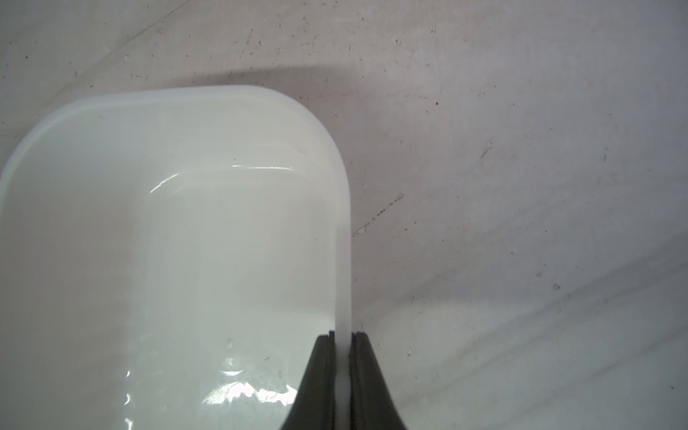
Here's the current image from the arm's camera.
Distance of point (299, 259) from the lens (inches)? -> 6.1 inches
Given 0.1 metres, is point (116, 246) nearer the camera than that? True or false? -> false
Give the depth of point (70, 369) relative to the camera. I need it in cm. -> 13.1 centimetres
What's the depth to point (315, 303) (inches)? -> 6.0 inches
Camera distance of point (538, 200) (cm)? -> 15.6 centimetres
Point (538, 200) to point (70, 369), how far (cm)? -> 29.0 centimetres
